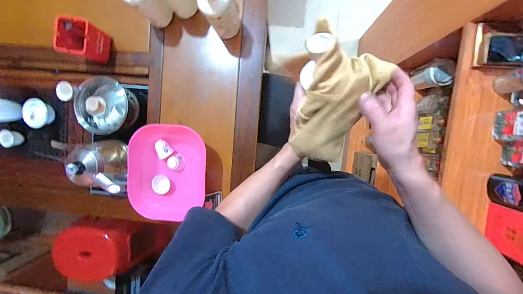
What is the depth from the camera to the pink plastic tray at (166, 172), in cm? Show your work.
Edge pixels: (166, 124), (166, 221)
Physical span across the view: about 28.5 cm
Span in the image = 221 - 124 = 97 px
Focal length: about 220 px
Depth = focal length * physical span / span in the image = 220 * 28.5 / 97 = 64.6 cm
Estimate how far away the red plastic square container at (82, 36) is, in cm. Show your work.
Edge pixels: (54, 30), (112, 45)
Physical span across the view: about 17.1 cm
Span in the image = sqrt((112 - 54)^2 + (45 - 30)^2) = 60 px
Depth = focal length * physical span / span in the image = 220 * 17.1 / 60 = 62.7 cm
